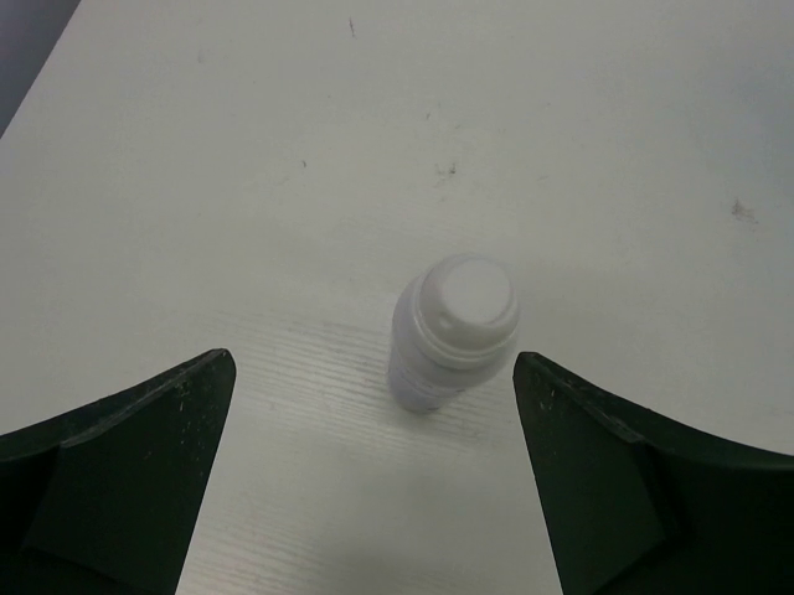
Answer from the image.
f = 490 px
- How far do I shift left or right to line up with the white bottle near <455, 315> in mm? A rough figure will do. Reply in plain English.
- It's 22 mm to the right.
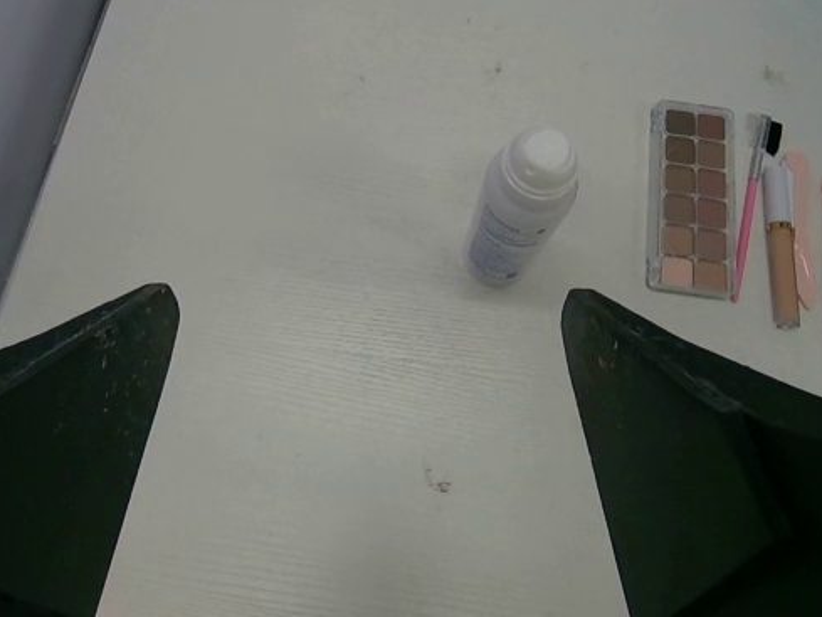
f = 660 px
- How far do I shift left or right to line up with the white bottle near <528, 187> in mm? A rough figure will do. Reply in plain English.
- It's 61 mm to the right.
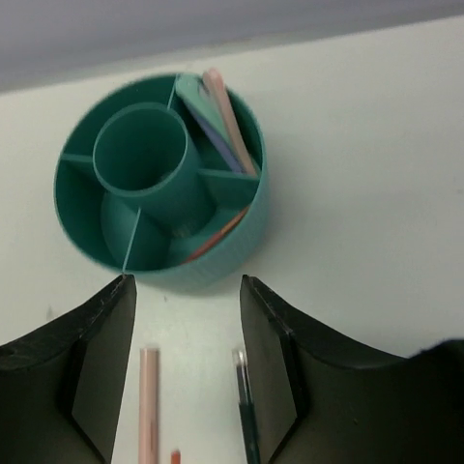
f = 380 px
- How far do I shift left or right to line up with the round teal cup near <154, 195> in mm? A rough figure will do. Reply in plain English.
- It's 21 mm to the left.
